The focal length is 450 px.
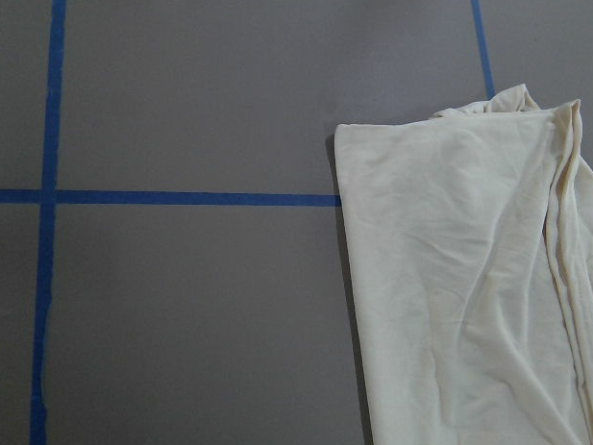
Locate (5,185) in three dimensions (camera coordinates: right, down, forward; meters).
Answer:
(-0.203, -0.026, 0.313)

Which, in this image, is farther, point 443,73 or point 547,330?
point 443,73

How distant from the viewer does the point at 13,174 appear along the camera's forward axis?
1.036 ft

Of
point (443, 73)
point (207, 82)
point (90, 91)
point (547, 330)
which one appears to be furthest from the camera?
point (443, 73)

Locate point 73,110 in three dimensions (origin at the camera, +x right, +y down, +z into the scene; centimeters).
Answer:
(-16.7, -8.4, 33.7)

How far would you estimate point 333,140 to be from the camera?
1.289 feet

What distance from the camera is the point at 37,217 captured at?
0.313 metres

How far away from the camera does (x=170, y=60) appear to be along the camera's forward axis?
36.7cm

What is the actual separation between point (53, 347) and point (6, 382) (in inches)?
1.32

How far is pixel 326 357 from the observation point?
1.144 ft

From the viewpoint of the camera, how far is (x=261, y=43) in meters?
0.393

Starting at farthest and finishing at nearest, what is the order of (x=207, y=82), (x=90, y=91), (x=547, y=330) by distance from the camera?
(x=547, y=330), (x=207, y=82), (x=90, y=91)

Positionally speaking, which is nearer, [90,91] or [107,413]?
[107,413]

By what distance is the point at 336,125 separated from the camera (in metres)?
0.397

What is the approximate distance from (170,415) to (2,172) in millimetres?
207

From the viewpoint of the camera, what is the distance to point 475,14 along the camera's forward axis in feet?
1.546

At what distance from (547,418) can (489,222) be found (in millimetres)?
179

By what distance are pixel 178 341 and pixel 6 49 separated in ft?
0.824

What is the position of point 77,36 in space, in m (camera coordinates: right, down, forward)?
(-0.170, -0.145, 0.350)

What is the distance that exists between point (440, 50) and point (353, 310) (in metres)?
0.276

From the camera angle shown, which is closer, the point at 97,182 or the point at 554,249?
the point at 97,182

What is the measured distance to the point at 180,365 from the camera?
1.043 feet

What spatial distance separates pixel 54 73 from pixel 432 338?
0.367 metres
